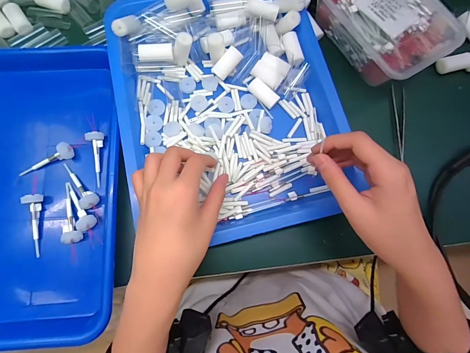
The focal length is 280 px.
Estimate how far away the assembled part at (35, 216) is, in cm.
30.8
